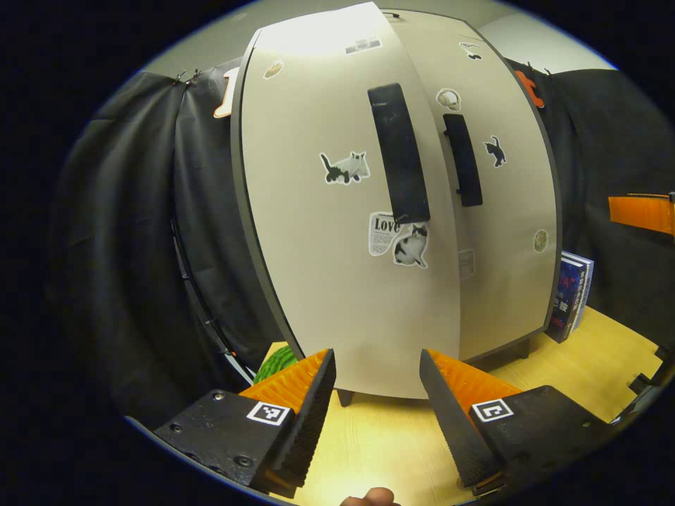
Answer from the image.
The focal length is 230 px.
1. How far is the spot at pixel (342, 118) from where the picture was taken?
Around 187 millimeters.
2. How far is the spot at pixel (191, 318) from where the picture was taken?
Around 588 millimeters.
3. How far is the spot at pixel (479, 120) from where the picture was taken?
Around 173 millimeters.
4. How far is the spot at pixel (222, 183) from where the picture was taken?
Around 610 millimeters.
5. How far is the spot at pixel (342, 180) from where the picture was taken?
Around 203 millimeters.
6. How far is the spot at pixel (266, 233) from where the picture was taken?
Around 250 millimeters.
